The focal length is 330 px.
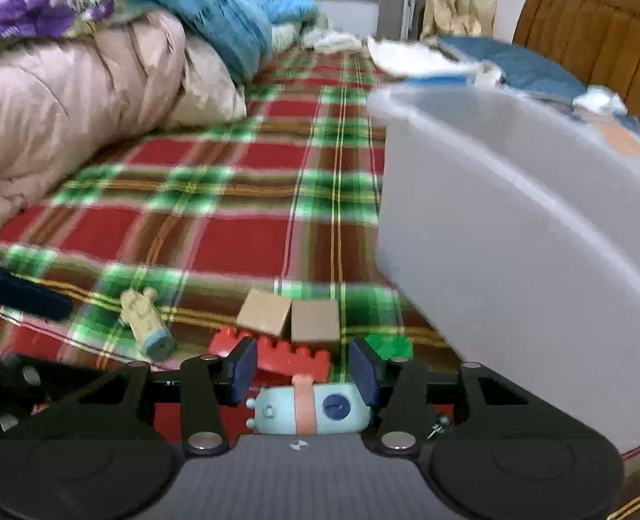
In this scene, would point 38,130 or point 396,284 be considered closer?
point 396,284

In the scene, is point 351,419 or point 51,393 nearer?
point 51,393

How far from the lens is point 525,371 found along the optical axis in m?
0.154

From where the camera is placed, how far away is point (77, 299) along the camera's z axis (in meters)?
0.224

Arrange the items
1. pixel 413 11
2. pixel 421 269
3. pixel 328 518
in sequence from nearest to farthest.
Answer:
1. pixel 328 518
2. pixel 421 269
3. pixel 413 11

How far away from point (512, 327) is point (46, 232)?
445 millimetres

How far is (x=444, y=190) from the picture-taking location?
0.543 ft

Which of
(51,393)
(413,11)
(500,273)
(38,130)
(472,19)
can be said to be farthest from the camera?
(413,11)

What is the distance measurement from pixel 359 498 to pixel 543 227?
0.121 metres

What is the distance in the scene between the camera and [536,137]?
234 mm

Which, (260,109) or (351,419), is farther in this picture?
(260,109)

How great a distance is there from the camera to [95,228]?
289mm

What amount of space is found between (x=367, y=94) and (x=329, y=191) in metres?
0.351

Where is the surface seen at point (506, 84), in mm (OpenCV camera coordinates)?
(482, -451, 656)

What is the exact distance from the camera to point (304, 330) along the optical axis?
196 millimetres

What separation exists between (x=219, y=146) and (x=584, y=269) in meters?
0.427

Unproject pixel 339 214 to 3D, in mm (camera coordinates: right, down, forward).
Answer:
(19, -44, 315)

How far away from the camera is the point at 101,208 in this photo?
0.313m

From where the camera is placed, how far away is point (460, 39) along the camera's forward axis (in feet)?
3.127

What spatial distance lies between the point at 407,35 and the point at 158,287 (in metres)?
2.029

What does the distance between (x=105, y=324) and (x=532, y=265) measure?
280mm

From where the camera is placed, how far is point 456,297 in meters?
0.192

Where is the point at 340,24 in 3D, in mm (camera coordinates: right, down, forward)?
(141, -1433, 1630)
